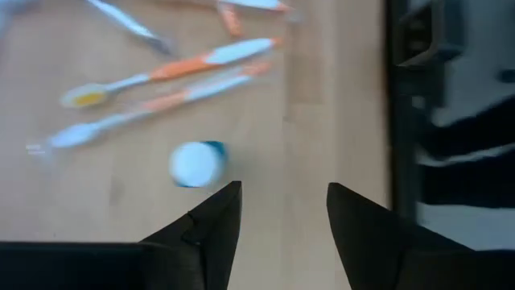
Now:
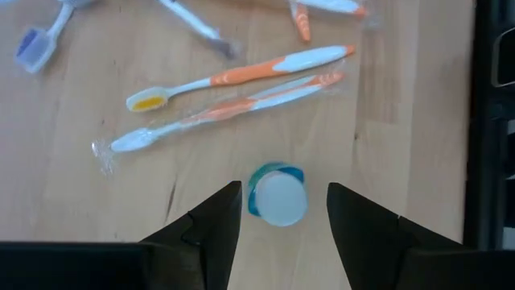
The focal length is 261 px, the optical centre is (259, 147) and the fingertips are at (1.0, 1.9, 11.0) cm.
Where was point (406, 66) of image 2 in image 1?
[326, 53]
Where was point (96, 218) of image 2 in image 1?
[38, 215]
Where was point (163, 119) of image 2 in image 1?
[102, 114]
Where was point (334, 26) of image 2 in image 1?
[260, 22]
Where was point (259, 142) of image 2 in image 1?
[196, 129]
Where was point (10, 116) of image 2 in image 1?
out of view
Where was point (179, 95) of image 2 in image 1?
[117, 90]
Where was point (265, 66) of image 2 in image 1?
[198, 60]
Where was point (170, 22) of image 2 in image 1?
[104, 23]
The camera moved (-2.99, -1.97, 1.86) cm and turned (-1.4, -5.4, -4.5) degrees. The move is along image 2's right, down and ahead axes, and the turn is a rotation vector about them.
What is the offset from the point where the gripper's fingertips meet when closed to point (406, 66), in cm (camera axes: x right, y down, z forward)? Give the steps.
In image 1: (326, 53)
Lens distortion: small
Without the rotation = (326, 53) rotated by (1.4, 5.4, 4.5) degrees = (362, 49)
Shift in x = 362 − 406 = -44 px
Pixels from centre = 362 − 259 = 103 px
Depth = (focal length × move right − pixels from centre × move ahead) ÷ shift = (261 × (-2.99) − 103 × 1.86) ÷ (-44) = (-780.39 − 191.58) ÷ (-44) = -971.97 ÷ (-44) = 22.1 cm
Right of the camera ≈ 12.6 cm
Down from the camera ≈ -6.9 cm
From the fingertips = (right, down, depth) − fingertips = (12.6, -6.9, 22.1) − (1.0, 1.9, 11.0) = (11.6, -8.8, 11.1) cm
Between the fingers? no
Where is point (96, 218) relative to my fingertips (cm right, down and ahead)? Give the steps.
In image 1: (38, 215)
Lens distortion: small
Without the rotation = (38, 215) rotated by (1.4, 5.4, 4.5) degrees = (74, 188)
Shift in y = 188 − 218 = -30 px
Pixels from centre = 188 − 147 = 41 px
Depth = (focal length × move down − pixels from centre × move ahead) ÷ shift = (261 × (-1.97) − 41 × 1.86) ÷ (-30) = (-514.17 − 76.26) ÷ (-30) = -590.43 ÷ (-30) = 19.7 cm
Right of the camera = (x − centre x) × depth ÷ focal length = (96 − 259) × 19.7 ÷ 261 = -12.3 cm
Down from the camera = (y − centre y) × depth ÷ focal length = (218 − 147) × 19.7 ÷ 261 = 5.4 cm
From the fingertips = (right, down, depth) − fingertips = (-12.3, 5.4, 19.7) − (1.0, 1.9, 11.0) = (-13.3, 3.5, 8.7) cm
Between the fingers? no
